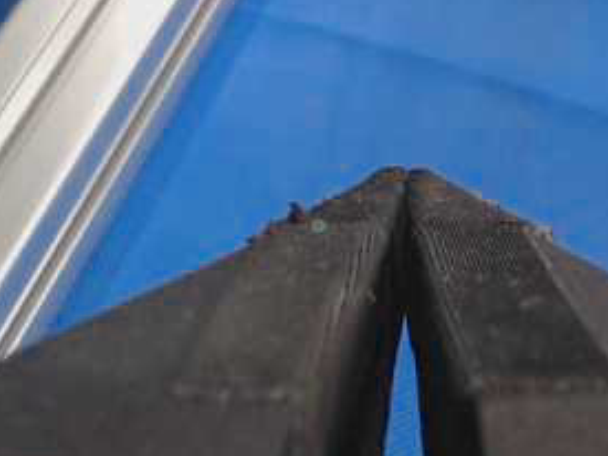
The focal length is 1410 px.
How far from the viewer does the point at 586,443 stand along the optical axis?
0.234 ft

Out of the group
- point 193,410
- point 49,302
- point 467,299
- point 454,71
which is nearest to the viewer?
point 193,410

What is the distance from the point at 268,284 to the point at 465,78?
0.221 meters

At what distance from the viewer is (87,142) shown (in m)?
0.279

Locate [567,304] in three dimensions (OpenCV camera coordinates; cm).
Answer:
(1.8, 0.5, 9.5)

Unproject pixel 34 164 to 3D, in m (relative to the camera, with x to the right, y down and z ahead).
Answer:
(-0.053, -0.012, 0.278)

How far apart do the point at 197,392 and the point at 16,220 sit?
0.646ft

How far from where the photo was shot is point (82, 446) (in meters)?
0.073

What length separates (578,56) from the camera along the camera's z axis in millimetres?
320

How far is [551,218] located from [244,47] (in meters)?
0.082

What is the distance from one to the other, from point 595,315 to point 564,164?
214 mm

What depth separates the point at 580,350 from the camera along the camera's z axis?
3.31 inches

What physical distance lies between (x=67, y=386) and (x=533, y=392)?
2.6cm

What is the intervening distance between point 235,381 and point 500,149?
0.230 meters

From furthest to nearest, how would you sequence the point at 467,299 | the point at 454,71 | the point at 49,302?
the point at 454,71, the point at 49,302, the point at 467,299

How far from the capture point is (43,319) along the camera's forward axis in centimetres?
27.7

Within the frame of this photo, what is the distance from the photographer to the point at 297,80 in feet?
1.037

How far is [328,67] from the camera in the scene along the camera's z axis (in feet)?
1.045

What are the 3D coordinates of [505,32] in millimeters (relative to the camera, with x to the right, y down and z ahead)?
(47, -46, 325)

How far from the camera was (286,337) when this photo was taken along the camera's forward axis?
8.9cm

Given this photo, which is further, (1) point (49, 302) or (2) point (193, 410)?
(1) point (49, 302)
